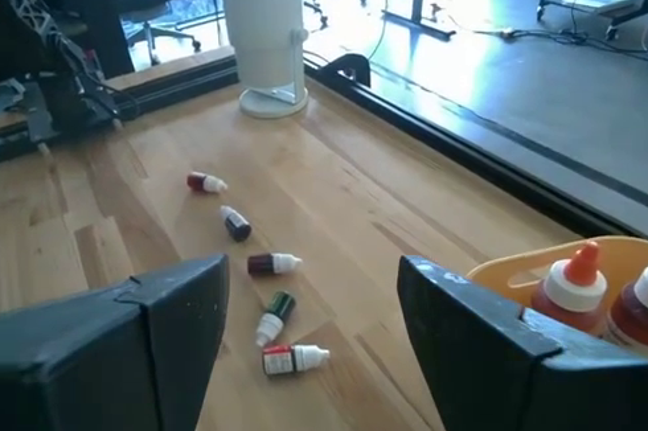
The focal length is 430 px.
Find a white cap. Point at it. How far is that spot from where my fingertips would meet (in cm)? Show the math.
Where the fingertips would meet: pixel (320, 270), depth ≈ 10.9 cm
White cap: pixel (269, 328), depth ≈ 33.0 cm
Forward = object depth − fingertip depth = 33.0 − 10.9 = 22.1 cm
Right of the fingertips ≈ -1.8 cm
Down from the fingertips ≈ 8.2 cm
Distance = √(forward² + right² + down²) = √(22.1² + (-1.8)² + 8.2²) = 23.6 cm
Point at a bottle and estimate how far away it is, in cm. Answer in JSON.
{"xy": [566, 300], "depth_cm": 23.6}
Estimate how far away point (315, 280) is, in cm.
38.0
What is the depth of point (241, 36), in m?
0.554
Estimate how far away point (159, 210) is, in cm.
47.9
